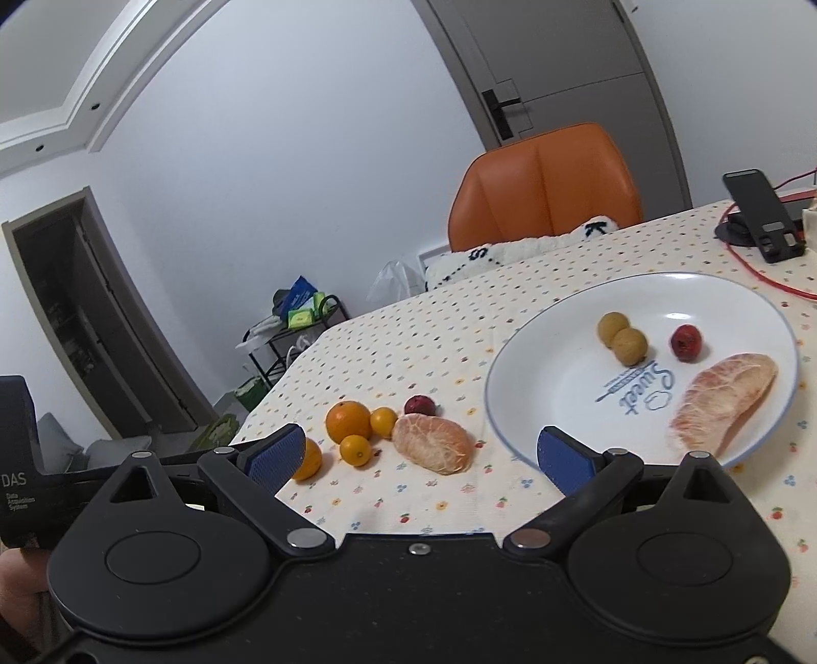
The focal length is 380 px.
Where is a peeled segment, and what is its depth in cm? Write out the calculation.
Position in the image: (435, 443)
Opposite edges: (423, 466), (443, 418)
Apparent size = √((443 - 423)² + (466 - 418)²) = 52 px
Physical size ≈ 3.7 cm
Depth = focal length · physical size / apparent size = 380 · 3.7 / 52 = 27.0 cm
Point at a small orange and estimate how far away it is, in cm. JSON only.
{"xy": [356, 450], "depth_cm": 28.4}
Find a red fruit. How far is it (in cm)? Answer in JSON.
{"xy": [685, 342], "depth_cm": 20.9}
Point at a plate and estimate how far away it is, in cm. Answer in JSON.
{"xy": [554, 372], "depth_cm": 27.2}
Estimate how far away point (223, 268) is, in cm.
213.1
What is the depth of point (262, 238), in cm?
197.9
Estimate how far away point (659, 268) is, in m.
0.34
